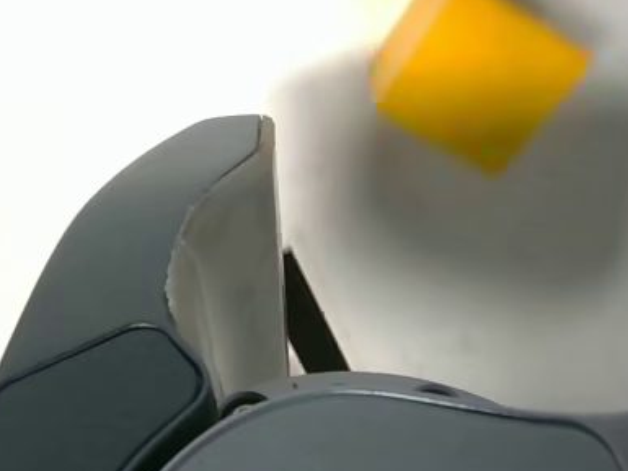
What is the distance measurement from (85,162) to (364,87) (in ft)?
0.336

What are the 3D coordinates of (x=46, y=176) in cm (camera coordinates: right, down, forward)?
(-9.8, -2.1, 22.7)

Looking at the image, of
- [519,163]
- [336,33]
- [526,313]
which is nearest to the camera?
[336,33]

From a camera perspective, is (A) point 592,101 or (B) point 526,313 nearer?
(A) point 592,101

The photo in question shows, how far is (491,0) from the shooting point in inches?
6.13

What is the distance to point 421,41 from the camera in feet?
0.524

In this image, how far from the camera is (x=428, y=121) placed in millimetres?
171

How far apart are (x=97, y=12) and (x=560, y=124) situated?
0.509 ft

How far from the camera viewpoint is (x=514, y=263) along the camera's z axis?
240 millimetres

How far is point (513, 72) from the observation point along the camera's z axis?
0.535ft

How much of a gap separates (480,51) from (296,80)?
6.6 centimetres

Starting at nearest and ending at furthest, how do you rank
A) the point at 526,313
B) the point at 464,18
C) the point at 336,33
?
the point at 464,18 < the point at 336,33 < the point at 526,313

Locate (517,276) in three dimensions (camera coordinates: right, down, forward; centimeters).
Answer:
(7.5, 1.5, 24.3)

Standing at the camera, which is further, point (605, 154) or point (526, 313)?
point (526, 313)

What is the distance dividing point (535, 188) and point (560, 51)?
7.2 centimetres

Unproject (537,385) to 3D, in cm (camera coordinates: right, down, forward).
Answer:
(9.0, 6.0, 27.0)

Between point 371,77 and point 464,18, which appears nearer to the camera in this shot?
point 464,18

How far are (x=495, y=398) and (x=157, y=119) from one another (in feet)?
0.581

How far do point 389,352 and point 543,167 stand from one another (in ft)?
0.314

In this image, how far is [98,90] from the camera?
0.209m

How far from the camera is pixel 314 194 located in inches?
8.96

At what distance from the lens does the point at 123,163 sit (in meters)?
0.223

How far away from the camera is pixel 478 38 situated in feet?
0.522
